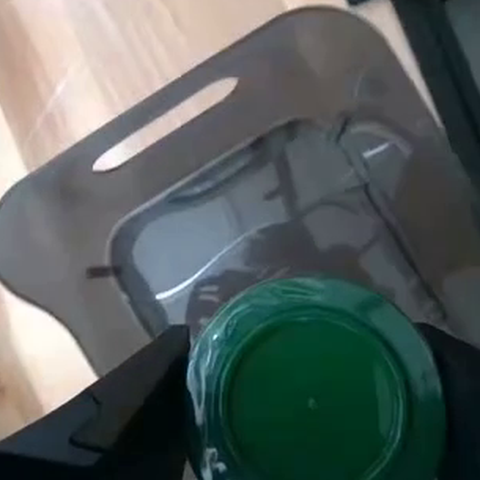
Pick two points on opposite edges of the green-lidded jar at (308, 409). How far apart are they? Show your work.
Physical span ≈ 4.1 cm
Edges: (192, 409), (443, 409)
Span in pixels = 443 − 192 = 251 px
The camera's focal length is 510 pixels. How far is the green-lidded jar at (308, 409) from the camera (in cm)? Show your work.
Depth = focal length × physical span / span in pixels = 510 × 4.1 / 251 = 8.3 cm
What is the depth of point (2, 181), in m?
0.239
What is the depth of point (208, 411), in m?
0.082
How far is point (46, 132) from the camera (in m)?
0.238
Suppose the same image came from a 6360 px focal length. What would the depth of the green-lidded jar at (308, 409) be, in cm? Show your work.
Depth = focal length × physical span / span in pixels = 6360 × 4.1 / 251 = 103.9 cm
